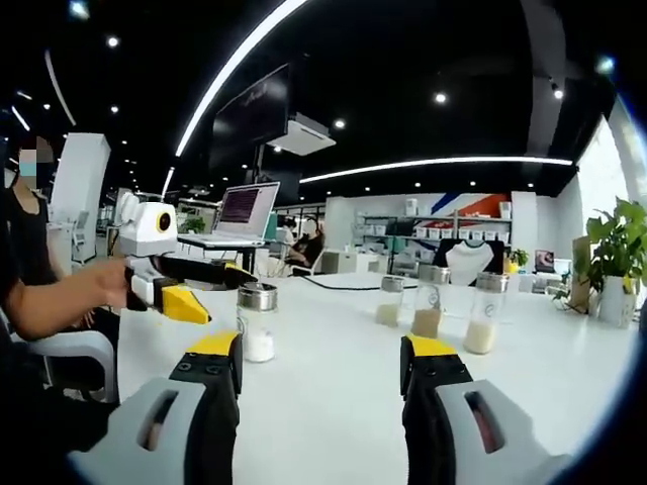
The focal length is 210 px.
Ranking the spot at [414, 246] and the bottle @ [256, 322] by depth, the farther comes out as the spot at [414, 246].
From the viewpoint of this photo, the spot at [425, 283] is 0.31 m away.
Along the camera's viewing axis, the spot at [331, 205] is 5.95 m out.
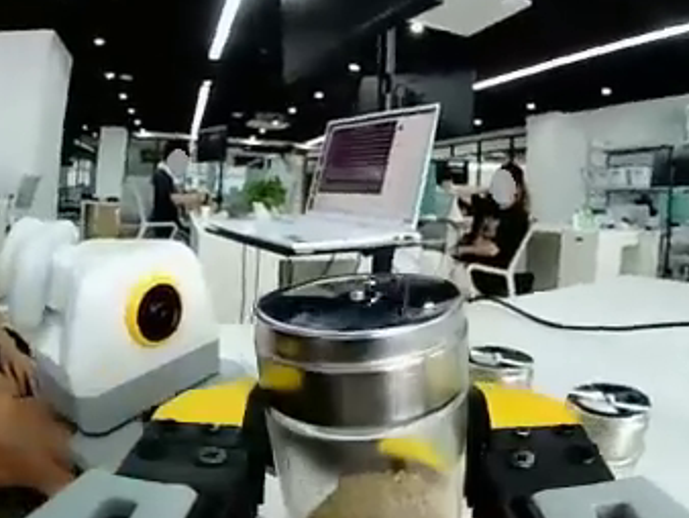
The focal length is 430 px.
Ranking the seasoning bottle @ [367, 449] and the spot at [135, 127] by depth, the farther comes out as the spot at [135, 127].
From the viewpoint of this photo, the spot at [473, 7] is 2.79 m away.
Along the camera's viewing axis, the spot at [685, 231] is 3.06 m out.
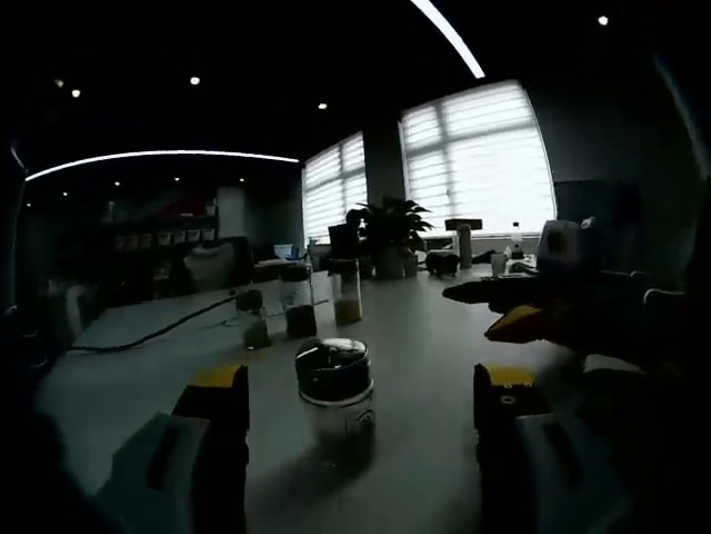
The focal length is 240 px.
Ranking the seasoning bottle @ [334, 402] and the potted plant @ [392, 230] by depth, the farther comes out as the potted plant.
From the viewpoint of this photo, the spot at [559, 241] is 0.18 m away.
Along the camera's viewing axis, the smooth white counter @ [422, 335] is 0.35 m out.
